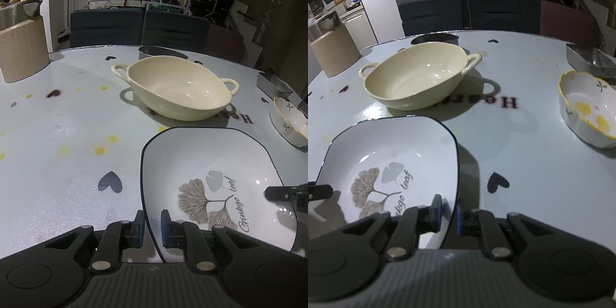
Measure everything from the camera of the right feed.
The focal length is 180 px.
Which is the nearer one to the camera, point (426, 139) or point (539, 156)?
point (426, 139)

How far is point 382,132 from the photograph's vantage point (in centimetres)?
19.5

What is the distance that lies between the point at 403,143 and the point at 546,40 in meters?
0.547

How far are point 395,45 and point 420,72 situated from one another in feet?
0.974

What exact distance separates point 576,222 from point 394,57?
1.319 feet

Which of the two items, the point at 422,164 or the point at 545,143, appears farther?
the point at 545,143

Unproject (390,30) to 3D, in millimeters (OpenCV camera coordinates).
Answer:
(-799, -1459, 1549)

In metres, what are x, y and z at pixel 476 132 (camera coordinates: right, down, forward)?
(0.022, -0.032, 0.257)

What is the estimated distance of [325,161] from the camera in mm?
180

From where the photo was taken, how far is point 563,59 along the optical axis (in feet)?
1.197

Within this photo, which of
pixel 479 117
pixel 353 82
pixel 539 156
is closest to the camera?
pixel 539 156

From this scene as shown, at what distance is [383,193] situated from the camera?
0.627 ft

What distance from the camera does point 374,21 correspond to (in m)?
1.408

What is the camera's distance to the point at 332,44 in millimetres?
334

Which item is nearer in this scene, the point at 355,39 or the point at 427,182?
the point at 427,182

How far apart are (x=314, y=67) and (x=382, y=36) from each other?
1.290 metres

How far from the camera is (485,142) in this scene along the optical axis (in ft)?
0.808

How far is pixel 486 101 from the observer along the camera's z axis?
0.947ft

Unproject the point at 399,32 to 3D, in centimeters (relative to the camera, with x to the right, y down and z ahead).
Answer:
(-69.7, -143.8, 158.2)

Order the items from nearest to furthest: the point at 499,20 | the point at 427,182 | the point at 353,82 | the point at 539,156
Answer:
the point at 427,182 → the point at 539,156 → the point at 353,82 → the point at 499,20

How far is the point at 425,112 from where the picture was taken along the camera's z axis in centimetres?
28.0

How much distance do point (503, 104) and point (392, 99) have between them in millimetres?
177

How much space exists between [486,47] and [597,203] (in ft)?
1.396
